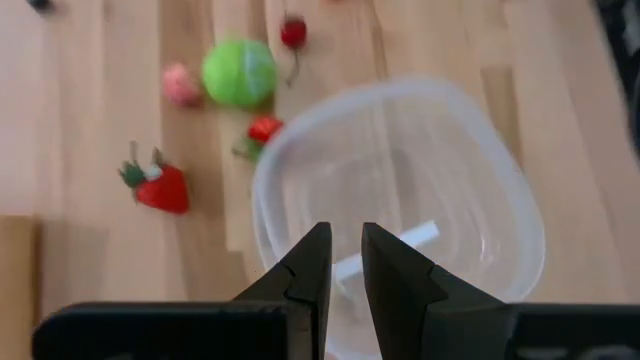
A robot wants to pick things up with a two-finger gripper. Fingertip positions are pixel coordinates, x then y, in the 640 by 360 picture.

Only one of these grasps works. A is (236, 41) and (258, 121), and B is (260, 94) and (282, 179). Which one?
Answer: A

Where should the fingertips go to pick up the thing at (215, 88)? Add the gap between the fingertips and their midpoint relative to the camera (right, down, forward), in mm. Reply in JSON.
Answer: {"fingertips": [[196, 104], [292, 69]], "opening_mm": 78, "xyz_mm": [-59, -74, 246]}

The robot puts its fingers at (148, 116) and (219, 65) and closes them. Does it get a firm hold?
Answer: No

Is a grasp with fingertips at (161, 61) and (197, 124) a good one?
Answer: Yes

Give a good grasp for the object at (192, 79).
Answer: [[173, 51], [194, 131]]

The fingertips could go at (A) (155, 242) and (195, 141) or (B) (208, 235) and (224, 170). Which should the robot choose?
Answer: A

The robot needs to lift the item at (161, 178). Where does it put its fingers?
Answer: [[154, 219], [178, 156]]

